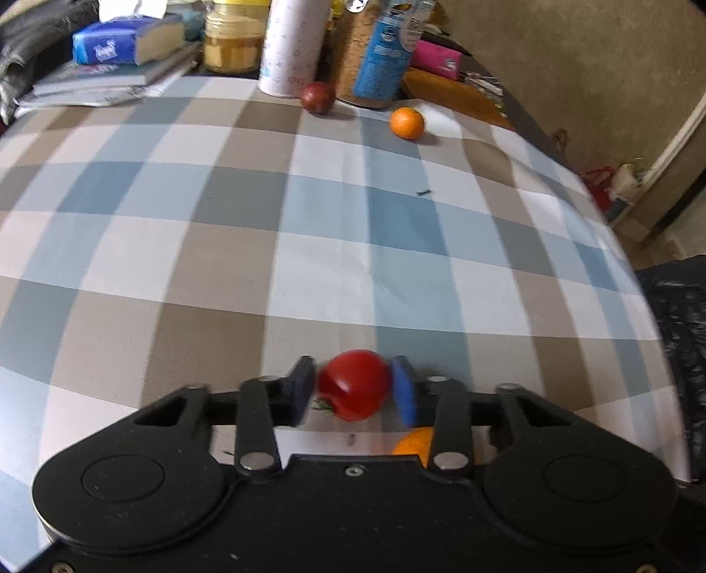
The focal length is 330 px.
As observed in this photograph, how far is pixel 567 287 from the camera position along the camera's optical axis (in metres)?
0.270

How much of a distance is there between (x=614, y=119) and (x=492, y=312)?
203.4cm

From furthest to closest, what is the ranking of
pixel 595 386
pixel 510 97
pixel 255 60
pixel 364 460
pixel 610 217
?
pixel 610 217 → pixel 510 97 → pixel 255 60 → pixel 595 386 → pixel 364 460

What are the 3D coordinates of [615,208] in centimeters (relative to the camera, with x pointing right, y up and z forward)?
(177.7, 53.9, 168.5)

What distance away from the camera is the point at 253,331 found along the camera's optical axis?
173 mm

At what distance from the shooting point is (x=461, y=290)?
229 mm

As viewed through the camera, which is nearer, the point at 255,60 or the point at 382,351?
the point at 382,351

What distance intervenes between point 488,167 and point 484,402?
32.8 cm

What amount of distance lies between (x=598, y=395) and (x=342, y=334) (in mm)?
223

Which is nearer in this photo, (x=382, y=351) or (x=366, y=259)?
(x=382, y=351)

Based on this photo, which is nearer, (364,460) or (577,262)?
(364,460)

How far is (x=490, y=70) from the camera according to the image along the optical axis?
1203 millimetres

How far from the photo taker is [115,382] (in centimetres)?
13.4

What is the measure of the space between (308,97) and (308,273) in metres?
0.207

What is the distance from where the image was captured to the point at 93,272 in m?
0.160

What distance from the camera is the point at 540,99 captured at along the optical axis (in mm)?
1292

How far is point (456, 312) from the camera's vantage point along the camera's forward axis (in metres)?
0.217

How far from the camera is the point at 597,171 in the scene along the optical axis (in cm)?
155.4

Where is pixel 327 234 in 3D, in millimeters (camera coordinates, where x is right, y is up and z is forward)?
(-19, 36, 224)

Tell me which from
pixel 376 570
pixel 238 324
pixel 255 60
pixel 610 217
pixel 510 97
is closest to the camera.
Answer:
pixel 376 570

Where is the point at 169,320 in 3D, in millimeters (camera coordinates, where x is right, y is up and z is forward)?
(-103, -18, 162)

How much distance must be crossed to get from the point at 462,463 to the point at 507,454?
1.0 cm

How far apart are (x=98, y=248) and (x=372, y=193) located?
0.698ft
